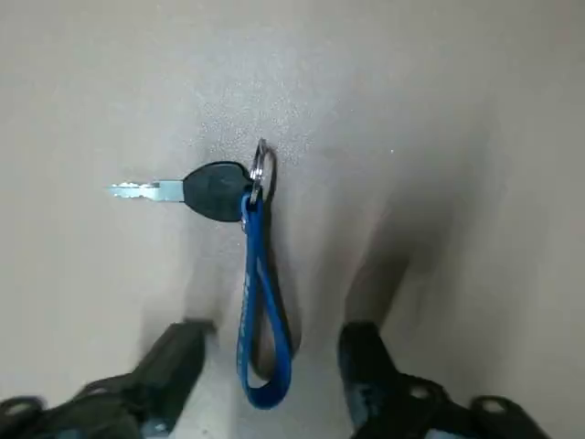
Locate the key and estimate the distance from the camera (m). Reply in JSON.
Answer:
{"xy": [216, 191], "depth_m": 0.158}

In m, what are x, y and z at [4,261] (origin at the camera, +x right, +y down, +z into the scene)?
(-0.140, 0.018, 0.168)

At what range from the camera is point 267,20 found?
6.10 inches

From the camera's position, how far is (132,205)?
6.46 inches

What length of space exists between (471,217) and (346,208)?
2.27 inches

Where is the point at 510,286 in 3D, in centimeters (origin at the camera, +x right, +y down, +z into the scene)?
(10.2, 3.0, 16.6)

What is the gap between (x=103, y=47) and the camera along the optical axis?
15.7cm

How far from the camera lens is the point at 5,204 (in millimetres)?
165

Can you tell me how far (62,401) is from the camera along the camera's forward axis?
0.573 ft

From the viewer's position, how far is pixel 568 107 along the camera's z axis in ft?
0.52

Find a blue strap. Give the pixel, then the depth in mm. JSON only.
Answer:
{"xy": [264, 395], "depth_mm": 165}

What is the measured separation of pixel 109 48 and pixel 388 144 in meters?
0.13

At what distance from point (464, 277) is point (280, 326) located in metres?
0.09

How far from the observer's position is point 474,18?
15.4 centimetres

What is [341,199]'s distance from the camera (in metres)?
0.16

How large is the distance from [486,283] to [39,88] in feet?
0.74
